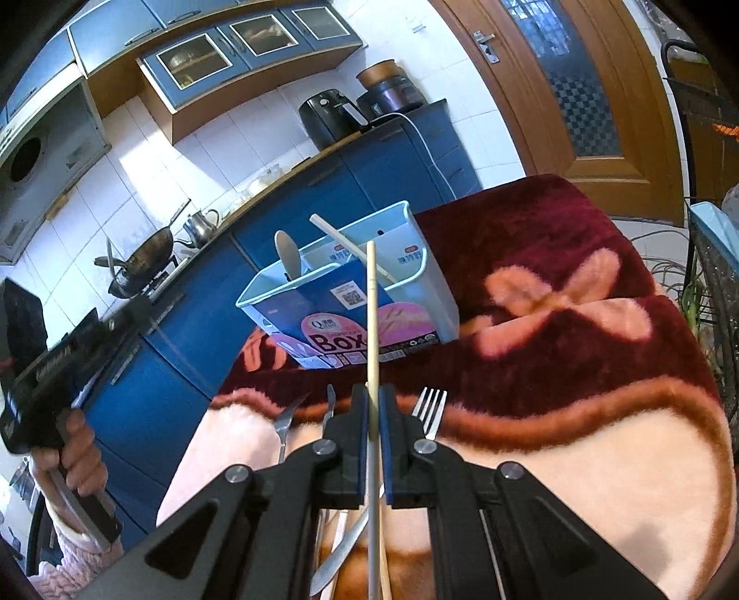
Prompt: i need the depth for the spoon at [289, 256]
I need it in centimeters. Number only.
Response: 25.1

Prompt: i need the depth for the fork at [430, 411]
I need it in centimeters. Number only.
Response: 19.1

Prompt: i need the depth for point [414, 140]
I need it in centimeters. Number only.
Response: 104.7

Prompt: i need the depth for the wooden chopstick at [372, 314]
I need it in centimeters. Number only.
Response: 13.6

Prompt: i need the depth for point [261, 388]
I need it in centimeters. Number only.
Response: 34.3

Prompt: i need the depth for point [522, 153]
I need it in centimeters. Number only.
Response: 107.6

